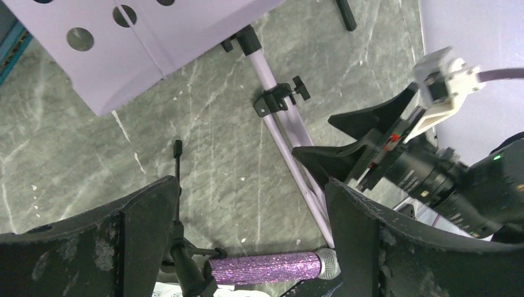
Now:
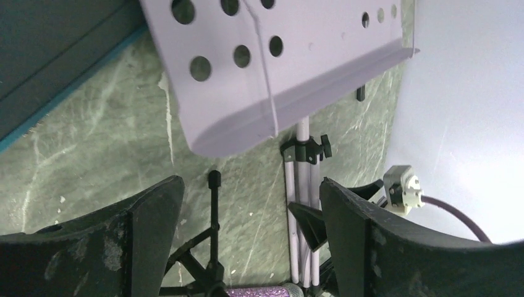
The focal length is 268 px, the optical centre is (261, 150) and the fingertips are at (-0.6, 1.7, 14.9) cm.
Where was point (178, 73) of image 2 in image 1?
[57, 50]
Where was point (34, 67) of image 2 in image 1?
out of view
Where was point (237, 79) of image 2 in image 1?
[129, 39]
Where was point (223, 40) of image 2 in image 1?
[97, 6]
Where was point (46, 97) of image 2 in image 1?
out of view
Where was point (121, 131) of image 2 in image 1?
[66, 121]
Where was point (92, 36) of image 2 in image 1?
out of view
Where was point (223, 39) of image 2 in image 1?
[97, 5]
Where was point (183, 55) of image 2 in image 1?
[57, 31]
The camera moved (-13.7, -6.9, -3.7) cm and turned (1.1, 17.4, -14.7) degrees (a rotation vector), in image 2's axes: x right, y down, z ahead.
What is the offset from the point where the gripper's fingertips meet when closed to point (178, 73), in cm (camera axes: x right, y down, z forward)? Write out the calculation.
Same point in image 1: (57, 50)
Lens distortion: small
Without the rotation = (57, 50) rotated by (-1.1, -17.4, 14.7) degrees = (-62, -54)
Shift in x = -62 - 178 = -240 px
Pixels from centre = -62 - 261 = -323 px
Depth = (focal length * move right - pixels from centre * move ahead) / shift = (268 * (-13.7) - (-323) * (-3.7)) / (-240) = (-3671.6 - 1195.1) / (-240) = -4866.7 / (-240) = 20.3 cm
Right of the camera = (x - centre x) * depth / focal length = (178 - 261) * 20.3 / 268 = -6.3 cm
Down from the camera = (y - centre y) * depth / focal length = (73 - 150) * 20.3 / 268 = -5.8 cm
Offset = (right, down, depth) - fingertips = (-6.3, -5.8, 20.3) - (-0.6, 1.7, 14.9) = (-5.7, -7.5, 5.4) cm
Between the fingers? no
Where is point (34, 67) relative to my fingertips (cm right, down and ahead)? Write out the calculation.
Same point in image 1: out of view, so can't triangulate
Depth ~ 16.1 cm
Right of the camera ~ -13.8 cm
Down from the camera ~ -5.0 cm
Offset = (right, down, depth) - fingertips = (-13.8, -5.0, 16.1) - (-0.6, 1.7, 14.9) = (-13.2, -6.7, 1.2) cm
Between the fingers? no
